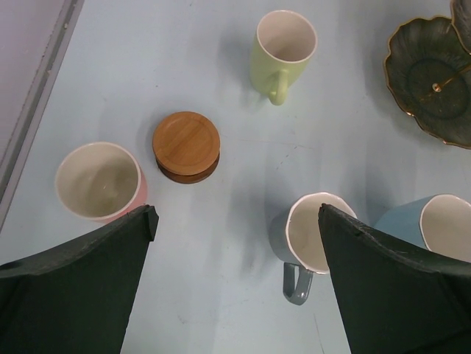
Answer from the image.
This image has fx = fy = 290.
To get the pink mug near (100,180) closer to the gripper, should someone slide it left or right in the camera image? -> Right
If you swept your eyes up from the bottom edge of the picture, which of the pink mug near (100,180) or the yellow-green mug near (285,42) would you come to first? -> The pink mug
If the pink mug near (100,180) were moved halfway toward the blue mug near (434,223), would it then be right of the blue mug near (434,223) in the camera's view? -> No
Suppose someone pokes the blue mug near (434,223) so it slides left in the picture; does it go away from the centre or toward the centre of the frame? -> Toward the centre
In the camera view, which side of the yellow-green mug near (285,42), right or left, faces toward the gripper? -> Left
